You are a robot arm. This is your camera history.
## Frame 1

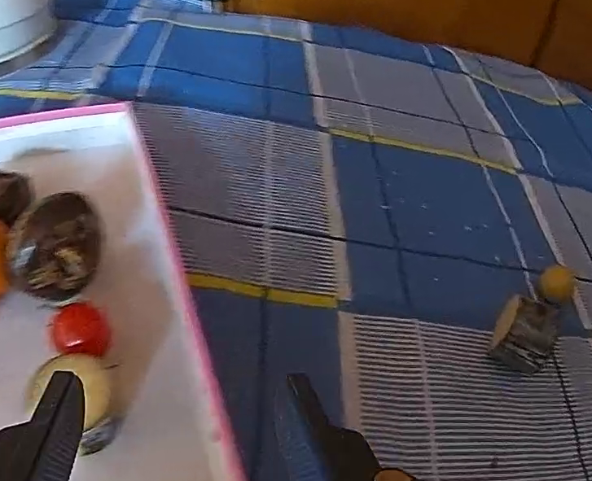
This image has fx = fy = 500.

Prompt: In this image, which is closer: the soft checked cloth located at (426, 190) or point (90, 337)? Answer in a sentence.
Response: Point (90, 337) sits closer.

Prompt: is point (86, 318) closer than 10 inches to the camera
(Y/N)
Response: Y

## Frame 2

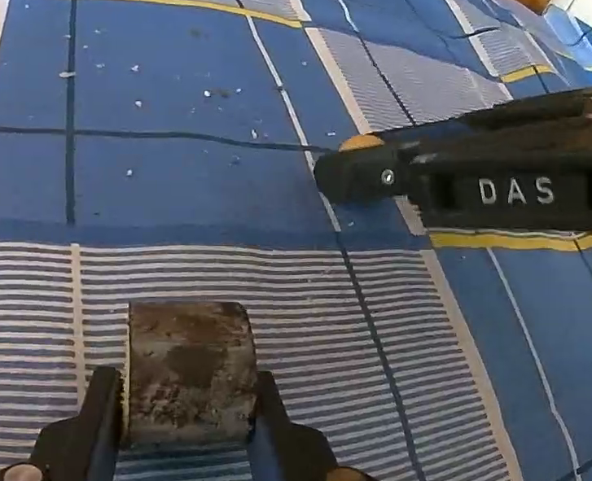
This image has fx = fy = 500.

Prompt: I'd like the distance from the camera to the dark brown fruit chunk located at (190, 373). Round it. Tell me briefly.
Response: 4 inches from the camera.

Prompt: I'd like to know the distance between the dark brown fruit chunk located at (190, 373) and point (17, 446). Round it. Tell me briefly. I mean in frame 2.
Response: Roughly 2 inches in a straight line.

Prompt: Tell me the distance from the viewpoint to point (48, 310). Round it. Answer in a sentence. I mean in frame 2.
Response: It's roughly 5 inches from the lens.

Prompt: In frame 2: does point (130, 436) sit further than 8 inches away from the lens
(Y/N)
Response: N

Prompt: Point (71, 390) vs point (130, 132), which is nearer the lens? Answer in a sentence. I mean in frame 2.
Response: Point (71, 390) is in front.

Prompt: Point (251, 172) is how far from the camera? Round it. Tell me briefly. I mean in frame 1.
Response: 12 inches from the camera.

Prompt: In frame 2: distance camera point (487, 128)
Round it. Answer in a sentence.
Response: It's roughly 7 inches from the lens.

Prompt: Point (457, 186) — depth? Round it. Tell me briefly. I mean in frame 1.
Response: Looks like 14 inches.

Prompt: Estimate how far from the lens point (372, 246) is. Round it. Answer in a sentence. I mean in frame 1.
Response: I'd say 11 inches.

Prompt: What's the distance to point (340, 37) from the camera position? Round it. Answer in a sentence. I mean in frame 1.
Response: It's about 19 inches away.

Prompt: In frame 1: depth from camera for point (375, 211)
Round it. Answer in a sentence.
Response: I'd say 12 inches.

